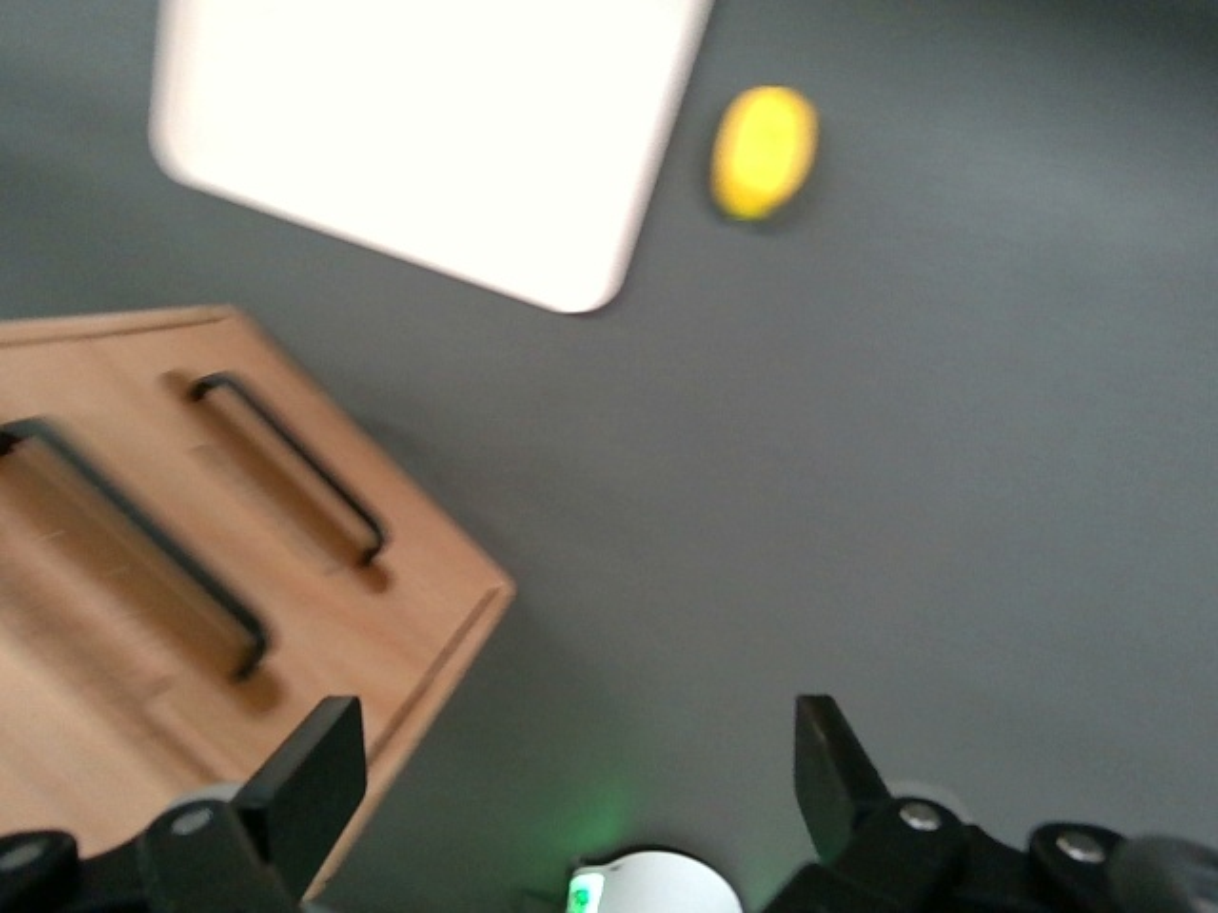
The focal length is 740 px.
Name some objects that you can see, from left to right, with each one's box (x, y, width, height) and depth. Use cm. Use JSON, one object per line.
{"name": "wooden drawer box", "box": [0, 306, 514, 548], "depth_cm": 41.5}
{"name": "white tray", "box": [150, 0, 562, 312], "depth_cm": 53.9}
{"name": "yellow lemon", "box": [712, 86, 106, 135], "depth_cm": 47.6}

